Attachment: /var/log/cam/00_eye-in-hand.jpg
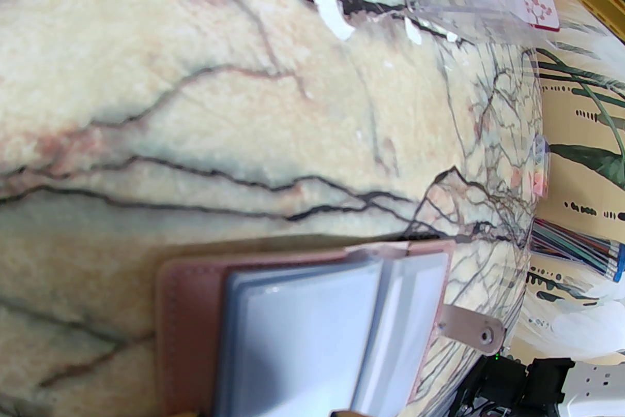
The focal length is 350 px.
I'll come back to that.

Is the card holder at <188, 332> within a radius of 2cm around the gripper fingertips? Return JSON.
{"value": false}
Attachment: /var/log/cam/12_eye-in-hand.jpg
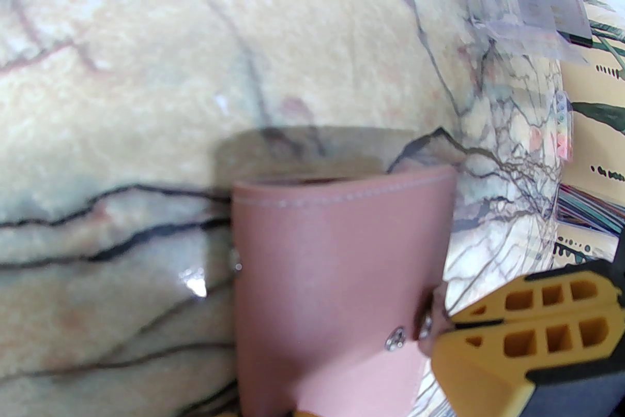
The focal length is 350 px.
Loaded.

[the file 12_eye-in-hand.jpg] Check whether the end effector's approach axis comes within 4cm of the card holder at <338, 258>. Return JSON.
{"value": false}
